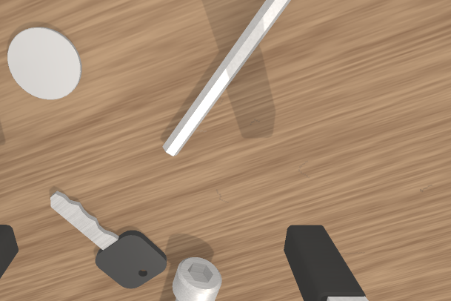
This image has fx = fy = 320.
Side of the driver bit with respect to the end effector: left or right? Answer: Right
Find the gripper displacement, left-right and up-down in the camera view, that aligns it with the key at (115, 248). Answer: Left by 0.7 inches; down by 1.1 inches
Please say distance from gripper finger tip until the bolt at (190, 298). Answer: 1.7 inches
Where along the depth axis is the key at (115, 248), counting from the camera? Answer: 5.1 inches
